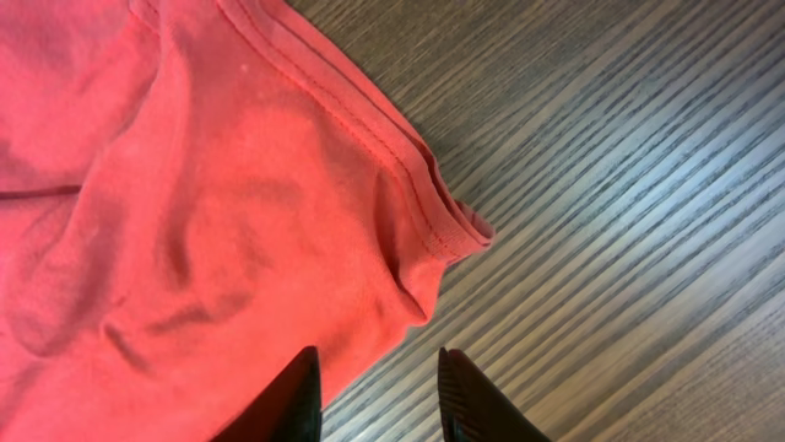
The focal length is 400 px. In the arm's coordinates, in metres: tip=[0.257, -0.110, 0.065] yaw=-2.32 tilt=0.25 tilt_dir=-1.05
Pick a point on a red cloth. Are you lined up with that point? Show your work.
Red cloth: pixel (236, 226)
Where the gripper would land: (376, 267)
Error right in the picture ≈ -0.058 m
Error up in the picture ≈ 0.018 m
Picture right, in the arm's axes = (cos(yaw), sin(yaw)) = (cos(-2.32), sin(-2.32)) = (-0.681, -0.732)
Picture up, in the arm's axes = (-sin(yaw), cos(yaw)) = (0.732, -0.681)
Move = error right × picture right + error up × picture up = -0.058 × (-0.681, -0.732) + 0.018 × (0.732, -0.681) = (0.053, 0.030) m
Target = tip + move = (0.257, -0.110) + (0.053, 0.030) = (0.310, -0.080) m
Distance to move = √(0.053² + 0.030²) = 0.061 m
Lined up (within 0.02 m)? 0.061 ≥ 0.02, so no
